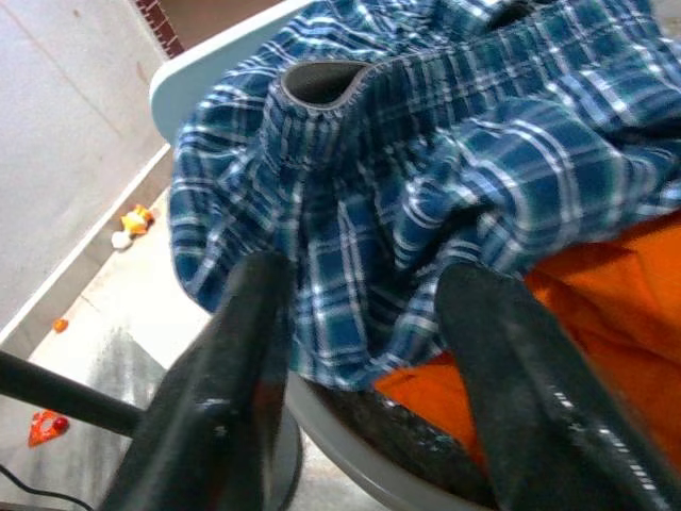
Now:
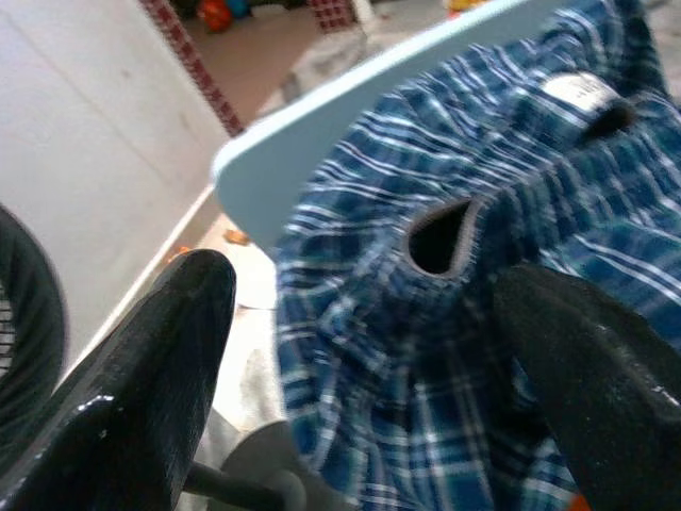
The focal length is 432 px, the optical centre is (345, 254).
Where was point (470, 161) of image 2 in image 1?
[383, 54]
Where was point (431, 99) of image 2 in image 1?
[358, 5]
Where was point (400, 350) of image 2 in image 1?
[288, 202]
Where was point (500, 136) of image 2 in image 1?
[415, 35]
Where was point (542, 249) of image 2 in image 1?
[436, 126]
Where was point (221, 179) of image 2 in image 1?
[157, 98]
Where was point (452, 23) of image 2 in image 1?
out of view
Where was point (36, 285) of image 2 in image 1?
out of view
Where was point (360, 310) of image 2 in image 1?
[253, 163]
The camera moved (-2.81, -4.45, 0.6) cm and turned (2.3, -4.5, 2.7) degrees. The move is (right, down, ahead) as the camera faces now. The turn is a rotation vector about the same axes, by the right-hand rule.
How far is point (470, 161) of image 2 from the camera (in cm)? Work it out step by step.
In image 1: (383, 54)
Lens distortion: small
Without the rotation = (383, 54) rotated by (-2.3, 4.5, -2.7) degrees = (407, 71)
Shift in y = 71 − 161 = -90 px
Pixels from centre = 71 − 254 = -183 px
Depth = (focal length × move down − pixels from centre × move ahead) ÷ shift = (432 × (-4.45) − (-183) × 0.6) ÷ (-90) = (-1922.4 − (-109.8)) ÷ (-90) = -1812.6 ÷ (-90) = 20.1 cm
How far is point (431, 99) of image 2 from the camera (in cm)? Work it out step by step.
In image 1: (358, 5)
Lens distortion: small
Without the rotation = (358, 5) rotated by (-2.3, 4.5, -2.7) degrees = (380, 25)
Shift in y = 25 − 99 = -74 px
Pixels from centre = 25 − 254 = -229 px
Depth = (focal length × move down − pixels from centre × move ahead) ÷ shift = (432 × (-4.45) − (-229) × 0.6) ÷ (-74) = (-1922.4 − (-137.4)) ÷ (-74) = -1785 ÷ (-74) = 24.1 cm
